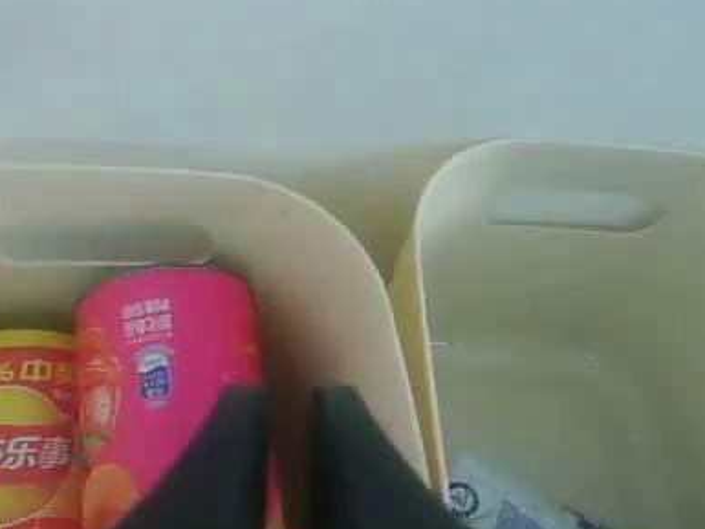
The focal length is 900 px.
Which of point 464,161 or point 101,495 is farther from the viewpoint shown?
point 464,161

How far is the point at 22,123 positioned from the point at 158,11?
0.068m

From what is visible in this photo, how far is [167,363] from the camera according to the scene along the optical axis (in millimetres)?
306

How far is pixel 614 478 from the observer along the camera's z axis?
43.0 cm

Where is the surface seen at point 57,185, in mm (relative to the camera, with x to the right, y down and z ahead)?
(-98, -26, 295)

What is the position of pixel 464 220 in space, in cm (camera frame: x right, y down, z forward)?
(4.4, -1.7, 35.6)

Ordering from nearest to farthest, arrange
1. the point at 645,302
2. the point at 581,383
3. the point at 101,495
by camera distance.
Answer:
the point at 101,495 → the point at 645,302 → the point at 581,383

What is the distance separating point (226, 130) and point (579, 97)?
0.412 ft

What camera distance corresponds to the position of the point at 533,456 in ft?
1.401

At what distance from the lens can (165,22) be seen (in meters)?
0.260

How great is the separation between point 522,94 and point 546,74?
0.038 ft

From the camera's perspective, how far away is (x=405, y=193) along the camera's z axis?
0.353m

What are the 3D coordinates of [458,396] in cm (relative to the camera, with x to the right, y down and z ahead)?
(5.0, 6.3, 43.5)

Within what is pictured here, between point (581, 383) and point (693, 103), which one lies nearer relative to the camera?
point (693, 103)

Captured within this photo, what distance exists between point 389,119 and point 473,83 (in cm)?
3.2

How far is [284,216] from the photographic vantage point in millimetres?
306

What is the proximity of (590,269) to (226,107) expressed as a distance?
0.619 ft

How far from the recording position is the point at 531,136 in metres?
0.343

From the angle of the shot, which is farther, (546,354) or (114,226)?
(546,354)

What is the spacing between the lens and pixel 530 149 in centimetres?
33.9

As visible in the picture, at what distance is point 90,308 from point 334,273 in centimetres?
9.0

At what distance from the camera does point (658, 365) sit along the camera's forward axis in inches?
16.55

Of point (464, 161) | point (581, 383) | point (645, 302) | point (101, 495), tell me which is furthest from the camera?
point (581, 383)
